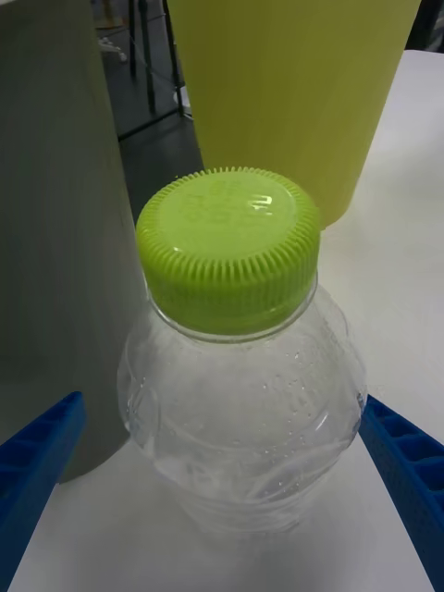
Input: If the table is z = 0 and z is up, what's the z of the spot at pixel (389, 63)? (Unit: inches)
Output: 6.1 inches.
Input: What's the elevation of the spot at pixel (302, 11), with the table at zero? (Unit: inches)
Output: 8.3 inches.
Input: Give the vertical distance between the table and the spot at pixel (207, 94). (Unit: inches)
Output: 7.1 inches.
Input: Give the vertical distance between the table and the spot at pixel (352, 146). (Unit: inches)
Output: 4.0 inches.
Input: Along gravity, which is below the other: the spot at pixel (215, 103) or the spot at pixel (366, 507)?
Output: The spot at pixel (366, 507).
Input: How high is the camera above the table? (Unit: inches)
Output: 9.6 inches.
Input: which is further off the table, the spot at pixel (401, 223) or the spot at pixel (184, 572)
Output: The spot at pixel (184, 572).
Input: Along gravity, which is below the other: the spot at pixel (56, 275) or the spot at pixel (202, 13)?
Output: The spot at pixel (56, 275).
